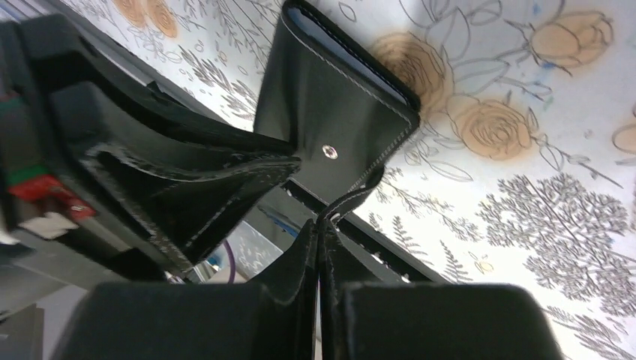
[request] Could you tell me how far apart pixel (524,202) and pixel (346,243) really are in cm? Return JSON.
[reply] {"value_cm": 14.9}
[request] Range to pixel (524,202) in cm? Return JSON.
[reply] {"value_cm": 13.9}
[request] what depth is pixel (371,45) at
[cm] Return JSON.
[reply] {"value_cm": 13.4}
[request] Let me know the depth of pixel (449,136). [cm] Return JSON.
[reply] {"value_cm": 14.0}
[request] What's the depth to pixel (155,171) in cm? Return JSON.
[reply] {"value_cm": 9.6}
